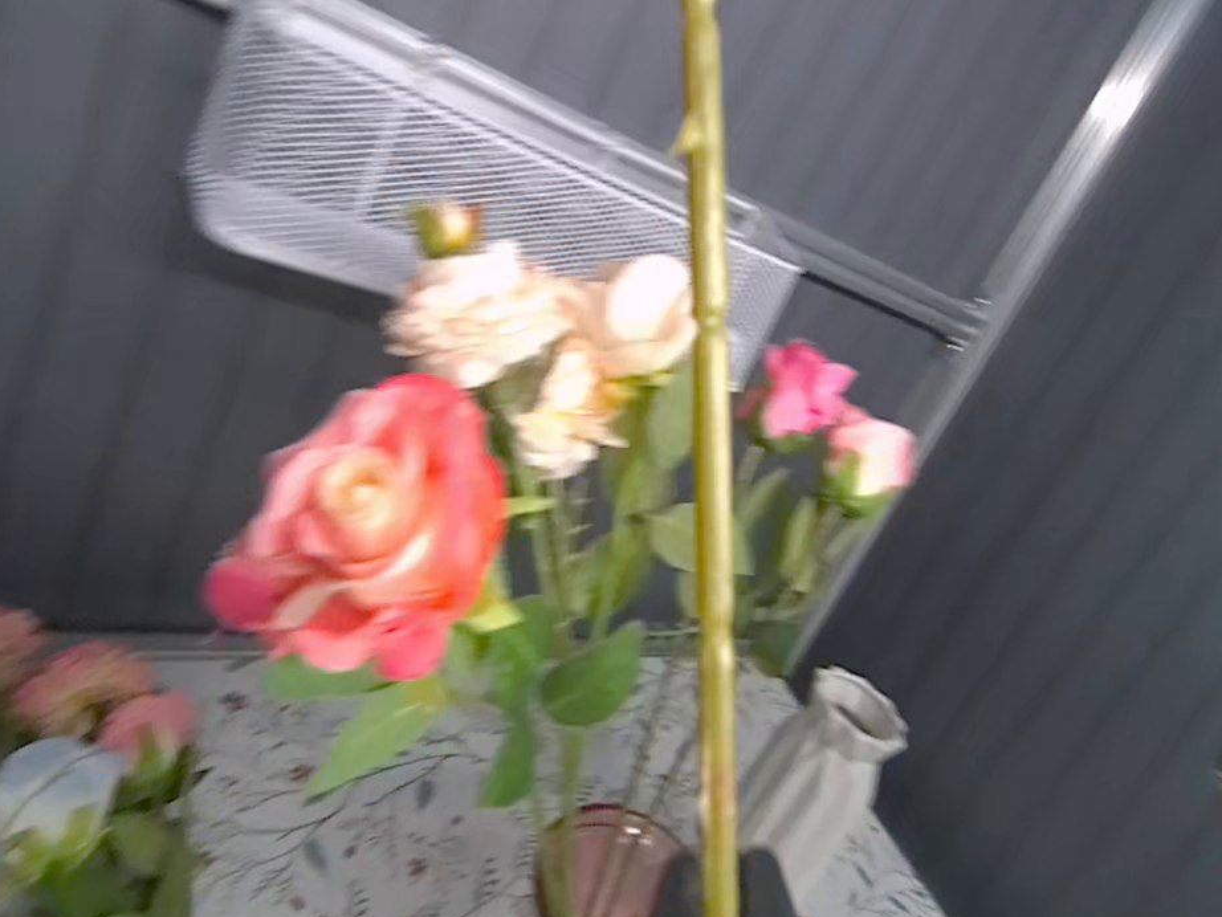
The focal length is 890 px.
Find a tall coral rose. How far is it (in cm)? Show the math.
Pixel: (355, 566)
Edges: (270, 467), (482, 585)
Apparent size = sqrt((482 - 270)**2 + (585 - 467)**2) = 243 px
Actual size ~ 6.5 cm
Distance = focal length * actual size / apparent size = 890 * 6.5 / 243 = 23.8 cm
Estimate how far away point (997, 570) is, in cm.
95.6
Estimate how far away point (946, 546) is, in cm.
100.6
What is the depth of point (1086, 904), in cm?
83.4
